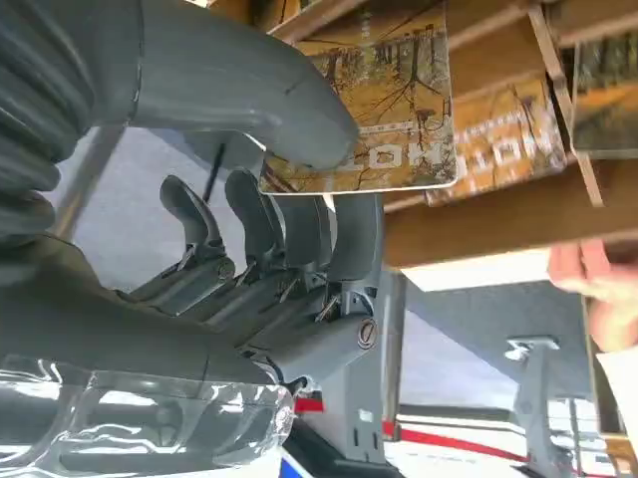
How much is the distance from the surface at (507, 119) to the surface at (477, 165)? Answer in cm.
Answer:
The actual distance between the surface at (507, 119) and the surface at (477, 165) is close to 1.7 cm.
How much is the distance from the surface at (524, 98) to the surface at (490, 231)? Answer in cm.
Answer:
The actual distance between the surface at (524, 98) and the surface at (490, 231) is close to 4.8 cm.
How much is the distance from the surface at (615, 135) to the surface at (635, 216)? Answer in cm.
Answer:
The actual distance between the surface at (615, 135) and the surface at (635, 216) is close to 3.3 cm.
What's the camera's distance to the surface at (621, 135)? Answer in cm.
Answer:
The distance from the camera to the surface at (621, 135) comes out to 11.3 cm.
